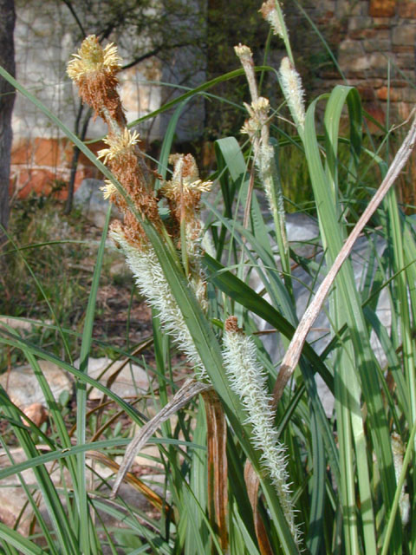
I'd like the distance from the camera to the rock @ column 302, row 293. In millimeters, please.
About 1514 mm
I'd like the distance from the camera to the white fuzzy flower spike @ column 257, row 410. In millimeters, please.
About 444 mm
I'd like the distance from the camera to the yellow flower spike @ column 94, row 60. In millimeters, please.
About 411 mm
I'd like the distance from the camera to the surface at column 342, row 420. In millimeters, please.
About 531 mm
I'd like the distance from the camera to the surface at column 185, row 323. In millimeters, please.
About 429 mm
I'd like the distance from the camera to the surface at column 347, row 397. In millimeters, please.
About 534 mm
